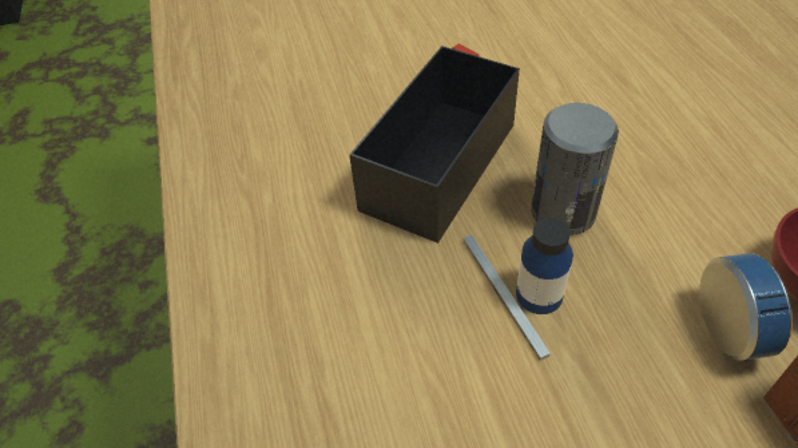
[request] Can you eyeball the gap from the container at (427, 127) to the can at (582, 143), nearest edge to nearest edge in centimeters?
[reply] around 6.3 cm
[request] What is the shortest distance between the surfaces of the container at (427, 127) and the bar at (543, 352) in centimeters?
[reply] around 2.1 cm
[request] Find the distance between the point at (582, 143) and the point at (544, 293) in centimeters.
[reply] around 13.3 cm
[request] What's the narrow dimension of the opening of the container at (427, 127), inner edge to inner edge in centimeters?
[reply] around 8.9 cm
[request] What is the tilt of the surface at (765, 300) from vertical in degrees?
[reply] around 64°
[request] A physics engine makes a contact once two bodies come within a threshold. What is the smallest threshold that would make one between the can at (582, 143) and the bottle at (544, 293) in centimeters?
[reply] around 5.0 cm
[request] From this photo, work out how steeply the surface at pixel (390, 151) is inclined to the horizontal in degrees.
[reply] around 90°
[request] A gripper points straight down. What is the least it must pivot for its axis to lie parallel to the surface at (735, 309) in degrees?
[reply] around 0°
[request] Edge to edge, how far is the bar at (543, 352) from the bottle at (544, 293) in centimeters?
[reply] around 0.4 cm
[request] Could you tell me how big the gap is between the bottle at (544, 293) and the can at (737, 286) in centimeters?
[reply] around 11.5 cm
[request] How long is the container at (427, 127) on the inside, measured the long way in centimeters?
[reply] around 18.9 cm
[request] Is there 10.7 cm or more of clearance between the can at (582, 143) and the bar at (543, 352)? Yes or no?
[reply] no
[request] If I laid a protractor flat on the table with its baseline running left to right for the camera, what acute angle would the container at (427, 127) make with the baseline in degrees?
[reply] around 61°
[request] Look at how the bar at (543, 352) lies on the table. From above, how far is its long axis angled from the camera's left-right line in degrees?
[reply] around 67°
